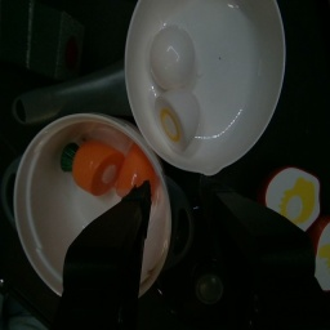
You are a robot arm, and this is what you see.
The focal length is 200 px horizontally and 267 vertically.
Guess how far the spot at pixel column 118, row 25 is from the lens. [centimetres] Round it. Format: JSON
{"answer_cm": 18}
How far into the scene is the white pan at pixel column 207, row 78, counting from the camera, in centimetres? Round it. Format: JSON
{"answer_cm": 17}
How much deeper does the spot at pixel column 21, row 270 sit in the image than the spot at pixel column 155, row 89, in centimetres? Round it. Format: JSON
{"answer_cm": 6}
